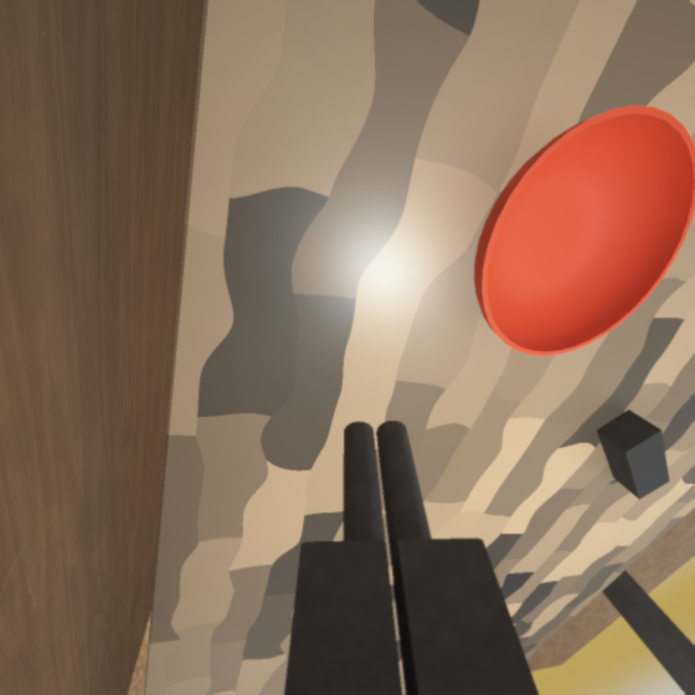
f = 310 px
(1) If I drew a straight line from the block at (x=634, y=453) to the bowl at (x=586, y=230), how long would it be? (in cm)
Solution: 24.3 cm
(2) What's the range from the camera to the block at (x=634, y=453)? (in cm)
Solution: 30.4 cm
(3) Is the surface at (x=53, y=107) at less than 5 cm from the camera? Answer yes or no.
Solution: no
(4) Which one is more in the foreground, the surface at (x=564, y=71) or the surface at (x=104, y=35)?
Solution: the surface at (x=104, y=35)
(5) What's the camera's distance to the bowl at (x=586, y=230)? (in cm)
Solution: 20.8 cm
